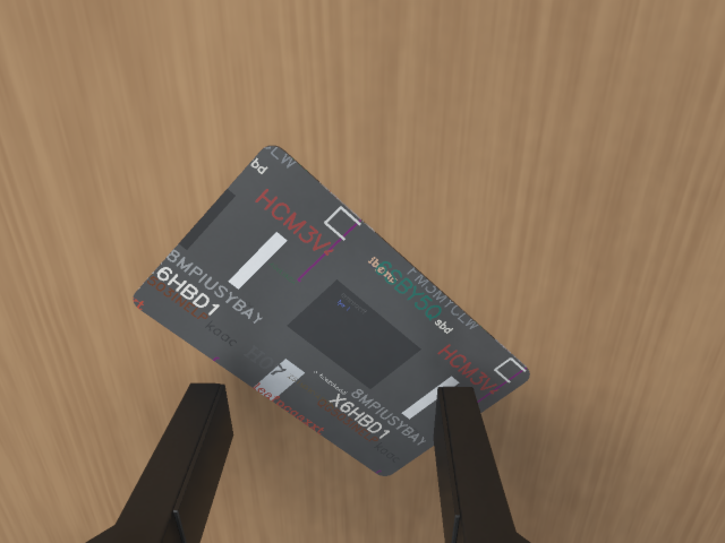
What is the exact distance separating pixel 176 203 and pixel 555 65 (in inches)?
3.23

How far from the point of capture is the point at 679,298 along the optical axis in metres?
0.124

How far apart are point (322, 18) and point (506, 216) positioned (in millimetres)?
55

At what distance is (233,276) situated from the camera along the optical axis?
0.407 ft

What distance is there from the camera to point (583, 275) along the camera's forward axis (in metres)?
0.122

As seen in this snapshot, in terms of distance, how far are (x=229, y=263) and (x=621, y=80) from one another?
0.089 m

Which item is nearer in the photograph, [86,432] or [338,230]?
[338,230]

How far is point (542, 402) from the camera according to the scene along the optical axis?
0.140m

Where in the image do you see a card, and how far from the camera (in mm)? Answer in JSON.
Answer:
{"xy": [323, 316], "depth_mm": 129}

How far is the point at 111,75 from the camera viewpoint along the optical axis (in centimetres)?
10.4

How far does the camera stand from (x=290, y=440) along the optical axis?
0.492ft

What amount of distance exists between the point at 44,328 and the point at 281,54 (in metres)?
0.090

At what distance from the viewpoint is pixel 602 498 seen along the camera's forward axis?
157mm

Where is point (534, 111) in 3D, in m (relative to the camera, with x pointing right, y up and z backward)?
(0.034, 0.031, -0.105)

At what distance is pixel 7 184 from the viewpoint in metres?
0.116

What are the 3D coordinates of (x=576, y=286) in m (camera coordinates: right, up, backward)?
(0.049, -0.004, -0.123)
